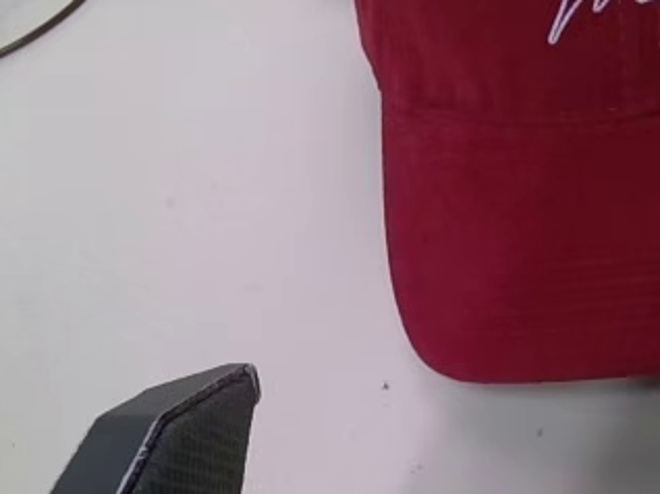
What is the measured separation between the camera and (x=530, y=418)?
0.718 feet

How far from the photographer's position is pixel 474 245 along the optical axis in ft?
0.774

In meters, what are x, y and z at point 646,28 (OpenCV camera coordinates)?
(0.083, -0.057, 0.213)

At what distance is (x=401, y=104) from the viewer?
26.2 cm

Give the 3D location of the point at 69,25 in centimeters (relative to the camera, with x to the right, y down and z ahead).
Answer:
(-13.3, -11.3, 45.2)

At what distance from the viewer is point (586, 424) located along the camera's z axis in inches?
8.32

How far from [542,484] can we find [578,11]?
0.410 feet

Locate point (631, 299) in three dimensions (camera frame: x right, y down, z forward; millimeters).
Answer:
(78, 13, 205)

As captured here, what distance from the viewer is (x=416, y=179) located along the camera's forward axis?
25.7cm

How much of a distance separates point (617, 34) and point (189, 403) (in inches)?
6.88

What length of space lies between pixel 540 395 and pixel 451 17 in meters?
0.110

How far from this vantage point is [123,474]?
0.070 m

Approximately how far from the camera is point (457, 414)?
22.8 centimetres

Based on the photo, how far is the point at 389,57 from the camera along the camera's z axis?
26.2 cm

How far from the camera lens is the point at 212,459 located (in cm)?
8.5
